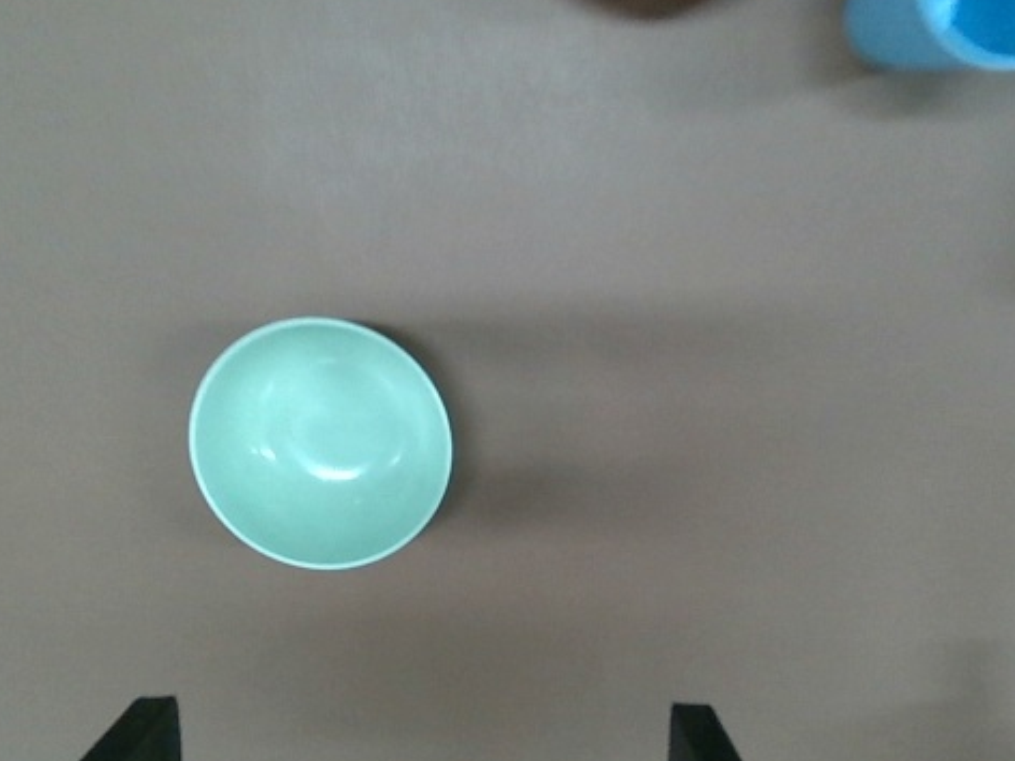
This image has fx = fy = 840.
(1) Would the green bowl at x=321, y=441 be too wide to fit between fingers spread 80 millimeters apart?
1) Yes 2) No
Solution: 1)
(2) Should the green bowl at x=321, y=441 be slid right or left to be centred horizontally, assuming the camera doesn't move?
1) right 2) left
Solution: 1)
